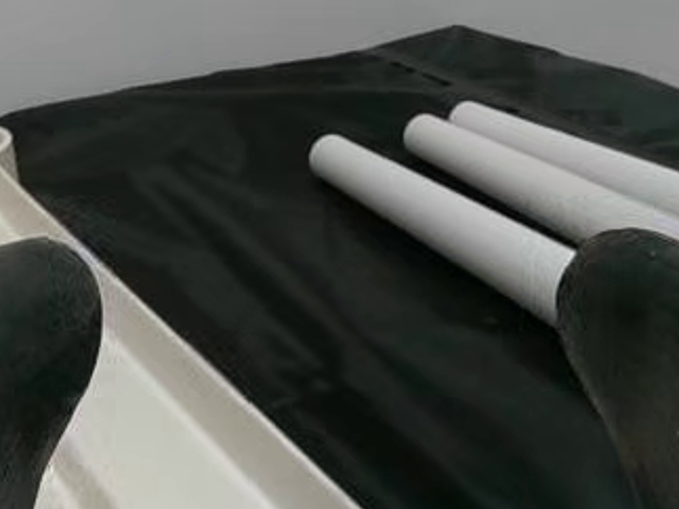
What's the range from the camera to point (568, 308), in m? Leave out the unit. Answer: 0.102
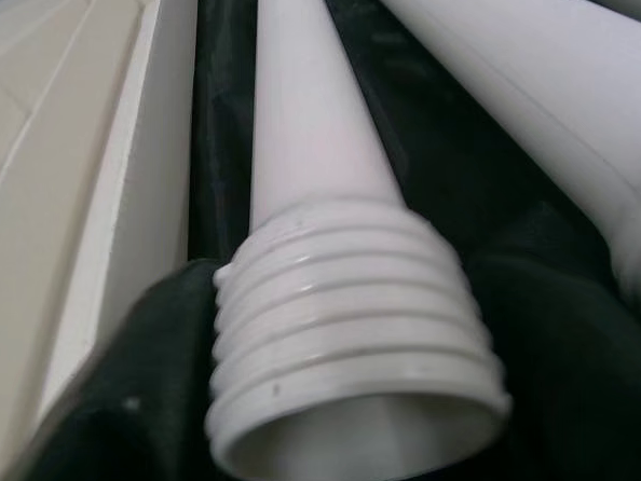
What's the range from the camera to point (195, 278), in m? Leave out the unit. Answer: 0.076
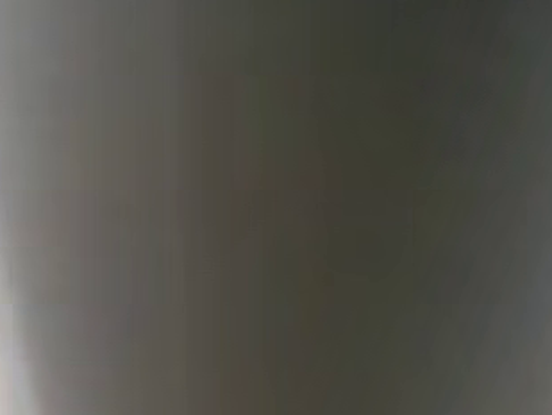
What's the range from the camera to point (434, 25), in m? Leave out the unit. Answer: 0.042
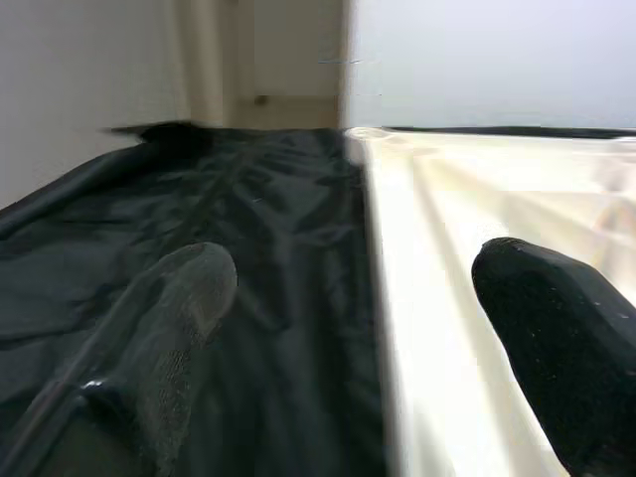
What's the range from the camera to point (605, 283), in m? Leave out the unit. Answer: 0.067
